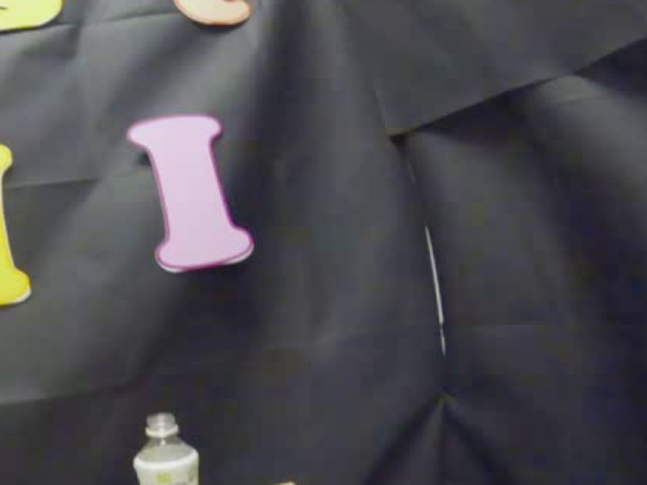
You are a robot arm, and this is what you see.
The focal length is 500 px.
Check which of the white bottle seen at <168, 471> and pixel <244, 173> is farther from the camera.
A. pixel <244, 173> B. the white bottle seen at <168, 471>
A. pixel <244, 173>
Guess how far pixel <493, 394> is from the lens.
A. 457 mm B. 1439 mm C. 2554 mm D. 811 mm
D. 811 mm
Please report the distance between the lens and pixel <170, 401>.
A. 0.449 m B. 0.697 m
B. 0.697 m
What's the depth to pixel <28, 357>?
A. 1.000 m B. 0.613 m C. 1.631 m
B. 0.613 m
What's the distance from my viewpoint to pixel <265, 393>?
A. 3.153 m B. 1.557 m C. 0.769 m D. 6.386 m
C. 0.769 m
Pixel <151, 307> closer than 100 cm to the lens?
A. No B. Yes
B. Yes
